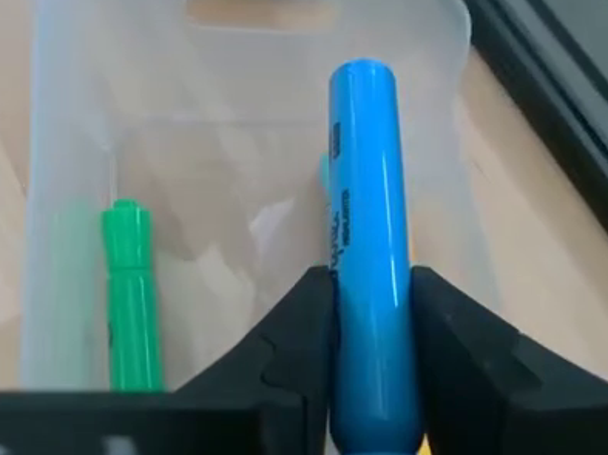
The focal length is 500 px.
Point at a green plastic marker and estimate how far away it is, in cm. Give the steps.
Position in the image: (131, 303)
Edge pixels: (107, 290), (155, 288)
Apparent size = sqrt((155 - 107)**2 + (290 - 288)**2) = 48 px
Real size ~ 1.6 cm
Depth = focal length * real size / apparent size = 500 * 1.6 / 48 = 16.7 cm
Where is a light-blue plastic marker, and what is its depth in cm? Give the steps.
Position in the image: (364, 249)
Edge pixels: (333, 279), (410, 277)
Apparent size = sqrt((410 - 333)**2 + (279 - 277)**2) = 77 px
Real size ~ 1.5 cm
Depth = focal length * real size / apparent size = 500 * 1.5 / 77 = 9.7 cm
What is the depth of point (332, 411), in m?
0.09
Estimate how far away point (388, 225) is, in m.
0.10
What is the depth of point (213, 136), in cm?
22.7
